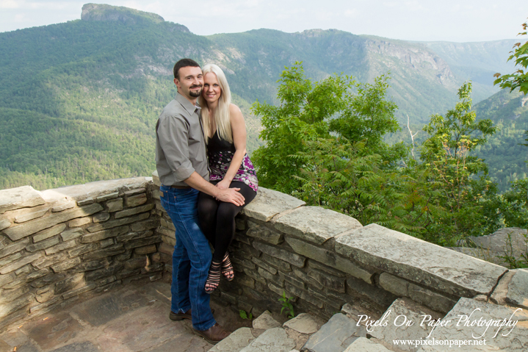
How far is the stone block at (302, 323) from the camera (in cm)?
226.8
